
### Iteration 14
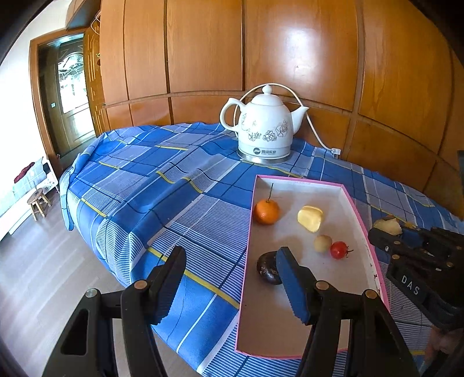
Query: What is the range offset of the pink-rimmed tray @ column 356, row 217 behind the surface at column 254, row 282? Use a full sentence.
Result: Behind the surface at column 254, row 282, at a greater camera distance, sits the pink-rimmed tray @ column 356, row 217, by 4.5cm.
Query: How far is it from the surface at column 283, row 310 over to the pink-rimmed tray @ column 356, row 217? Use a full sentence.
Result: From the surface at column 283, row 310 to the pink-rimmed tray @ column 356, row 217 it is 19.9cm.

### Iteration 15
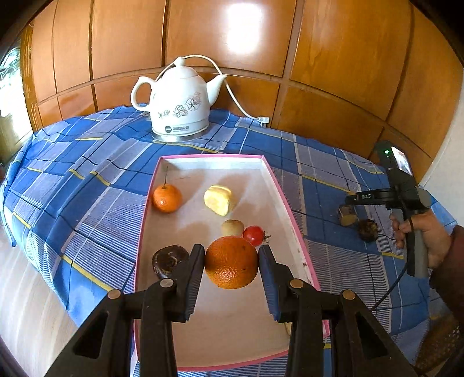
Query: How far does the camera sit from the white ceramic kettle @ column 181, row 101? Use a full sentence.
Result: From the viewpoint of this photo, the white ceramic kettle @ column 181, row 101 is 32.6cm away.
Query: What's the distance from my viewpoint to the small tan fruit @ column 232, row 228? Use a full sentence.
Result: The distance between the lens and the small tan fruit @ column 232, row 228 is 21.1cm.
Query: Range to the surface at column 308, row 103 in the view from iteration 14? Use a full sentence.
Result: The surface at column 308, row 103 in the view from iteration 14 lies at roughly 47.7cm from the camera.
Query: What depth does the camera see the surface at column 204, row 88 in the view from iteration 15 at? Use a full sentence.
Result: From where the picture was taken, the surface at column 204, row 88 in the view from iteration 15 is about 34.5cm away.

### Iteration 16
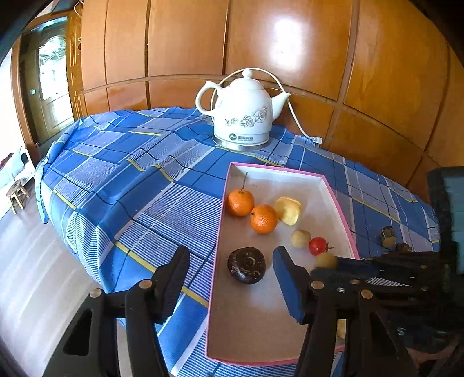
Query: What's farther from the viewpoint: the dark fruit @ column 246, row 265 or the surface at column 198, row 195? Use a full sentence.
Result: Checking the dark fruit @ column 246, row 265 against the surface at column 198, row 195, the farther from the camera turns out to be the surface at column 198, row 195.
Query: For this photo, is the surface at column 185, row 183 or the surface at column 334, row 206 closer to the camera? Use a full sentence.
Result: Between the surface at column 185, row 183 and the surface at column 334, row 206, the one more in the foreground is the surface at column 334, row 206.
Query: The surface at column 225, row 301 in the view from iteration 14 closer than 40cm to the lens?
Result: yes
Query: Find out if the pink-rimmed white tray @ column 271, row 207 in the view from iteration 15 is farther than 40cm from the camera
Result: no
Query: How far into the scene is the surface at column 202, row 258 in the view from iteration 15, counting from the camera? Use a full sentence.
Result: From where the picture was taken, the surface at column 202, row 258 in the view from iteration 15 is about 11.2cm away.
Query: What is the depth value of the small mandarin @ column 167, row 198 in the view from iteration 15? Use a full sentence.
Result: The camera's distance to the small mandarin @ column 167, row 198 in the view from iteration 15 comes out to 22.5cm.
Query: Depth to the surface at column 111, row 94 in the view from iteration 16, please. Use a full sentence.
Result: The surface at column 111, row 94 in the view from iteration 16 lies at roughly 70.8cm from the camera.
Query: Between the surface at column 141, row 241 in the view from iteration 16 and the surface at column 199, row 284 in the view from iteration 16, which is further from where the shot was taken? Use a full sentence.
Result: Of the surface at column 199, row 284 in the view from iteration 16 and the surface at column 141, row 241 in the view from iteration 16, the one sitting further away is the surface at column 141, row 241 in the view from iteration 16.
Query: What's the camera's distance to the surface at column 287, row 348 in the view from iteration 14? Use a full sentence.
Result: The z-distance from the camera to the surface at column 287, row 348 in the view from iteration 14 is 13.7cm.
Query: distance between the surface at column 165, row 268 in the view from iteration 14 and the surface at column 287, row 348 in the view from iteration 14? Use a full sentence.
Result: The straight-line distance between the surface at column 165, row 268 in the view from iteration 14 and the surface at column 287, row 348 in the view from iteration 14 is 16.3cm.
